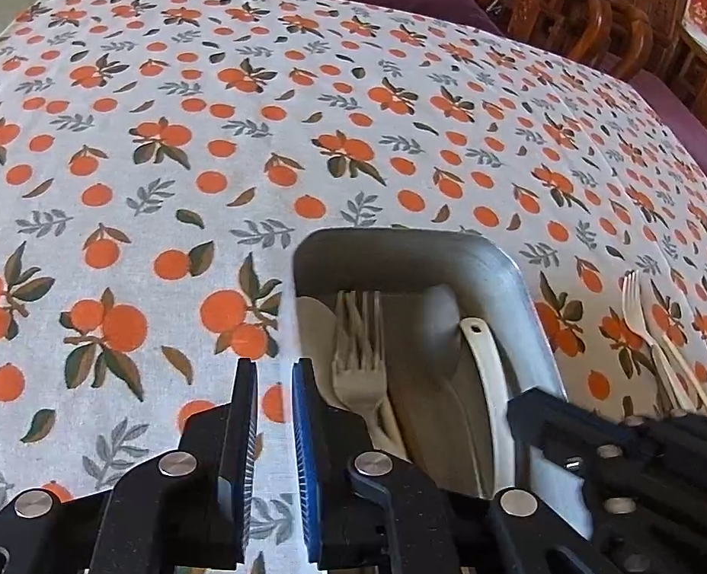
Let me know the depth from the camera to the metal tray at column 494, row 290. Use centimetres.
25.4 cm.
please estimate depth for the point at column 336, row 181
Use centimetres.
32.8 cm.
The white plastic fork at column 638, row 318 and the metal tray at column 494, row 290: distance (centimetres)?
17.5 cm.
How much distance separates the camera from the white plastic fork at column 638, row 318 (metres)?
0.330 m.
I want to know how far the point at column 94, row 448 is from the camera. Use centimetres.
18.1 cm.
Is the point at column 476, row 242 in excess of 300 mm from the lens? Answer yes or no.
No.
